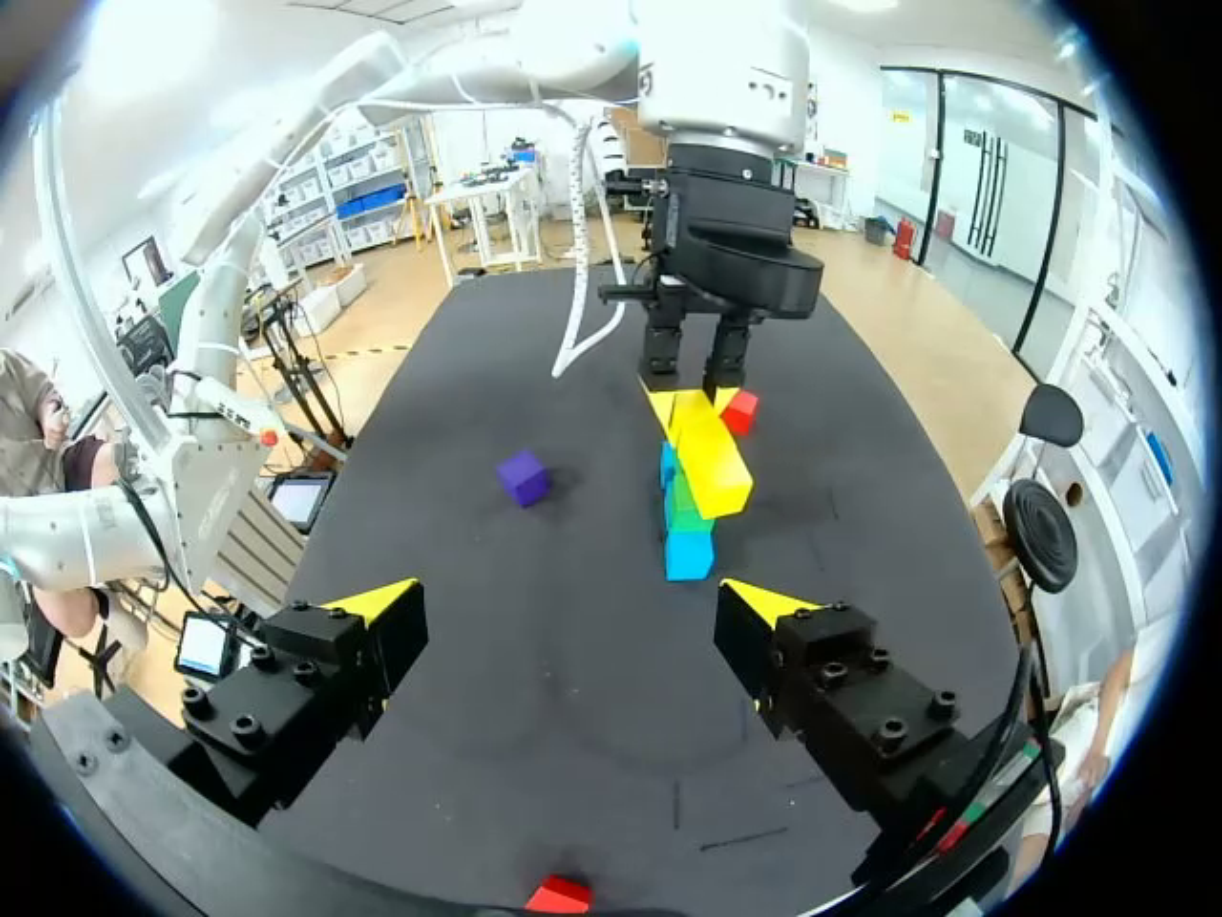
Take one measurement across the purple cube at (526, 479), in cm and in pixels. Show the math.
Real size ≈ 4.1 cm
Opposite edges: (510, 461), (541, 497)
Apparent size = √((541 − 510)² + (497 − 461)²) = 48 px
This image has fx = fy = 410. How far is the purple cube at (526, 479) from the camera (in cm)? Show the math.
Depth = focal length × real size / apparent size = 410 × 4.1 / 48 = 35.0 cm
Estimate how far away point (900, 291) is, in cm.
231.5
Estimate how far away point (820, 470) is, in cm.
34.1
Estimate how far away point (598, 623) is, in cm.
26.7
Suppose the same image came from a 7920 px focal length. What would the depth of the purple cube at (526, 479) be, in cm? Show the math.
Depth = focal length × real size / apparent size = 7920 × 4.1 / 48 = 676.5 cm
